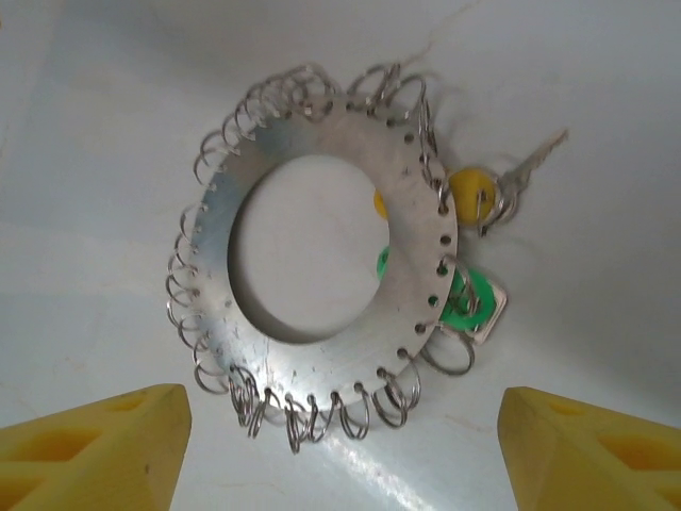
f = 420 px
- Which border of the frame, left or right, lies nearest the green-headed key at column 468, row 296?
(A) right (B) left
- (A) right
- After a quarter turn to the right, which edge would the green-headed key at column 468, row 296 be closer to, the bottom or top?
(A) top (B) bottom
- (B) bottom
